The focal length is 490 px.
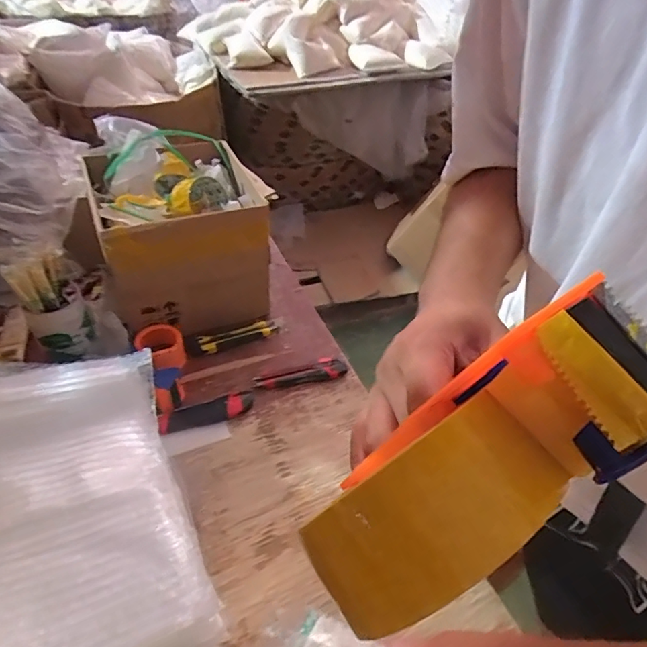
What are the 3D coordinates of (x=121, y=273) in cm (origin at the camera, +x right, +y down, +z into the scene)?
(-29.9, -7.4, 72.2)

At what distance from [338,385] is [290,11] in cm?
187.6

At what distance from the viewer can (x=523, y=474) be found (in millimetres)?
177

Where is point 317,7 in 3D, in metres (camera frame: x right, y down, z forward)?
(-0.025, -1.368, 2.110)

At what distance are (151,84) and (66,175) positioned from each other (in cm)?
124.8

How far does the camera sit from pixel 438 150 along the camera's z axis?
2.200 m

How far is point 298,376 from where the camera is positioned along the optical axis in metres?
0.799

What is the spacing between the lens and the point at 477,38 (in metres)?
0.342

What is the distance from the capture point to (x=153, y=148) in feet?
2.761

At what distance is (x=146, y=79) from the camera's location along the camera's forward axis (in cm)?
187.4

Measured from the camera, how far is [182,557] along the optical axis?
458 mm

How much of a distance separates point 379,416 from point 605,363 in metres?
0.122

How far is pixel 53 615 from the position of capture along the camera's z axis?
414mm

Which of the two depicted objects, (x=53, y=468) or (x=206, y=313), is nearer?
(x=53, y=468)

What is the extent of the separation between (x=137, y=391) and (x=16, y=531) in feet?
0.602

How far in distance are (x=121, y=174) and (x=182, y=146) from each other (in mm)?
129

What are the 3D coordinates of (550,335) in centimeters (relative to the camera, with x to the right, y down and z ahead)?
(7.8, 0.4, 16.8)

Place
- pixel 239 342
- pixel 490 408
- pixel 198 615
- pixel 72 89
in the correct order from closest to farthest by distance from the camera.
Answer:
pixel 490 408 → pixel 198 615 → pixel 239 342 → pixel 72 89

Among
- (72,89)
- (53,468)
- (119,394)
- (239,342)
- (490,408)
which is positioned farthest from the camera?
(72,89)

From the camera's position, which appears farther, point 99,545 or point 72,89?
point 72,89

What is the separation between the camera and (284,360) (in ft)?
2.727

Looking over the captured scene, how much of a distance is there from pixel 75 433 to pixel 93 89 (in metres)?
1.444

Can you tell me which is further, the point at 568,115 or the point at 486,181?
the point at 486,181
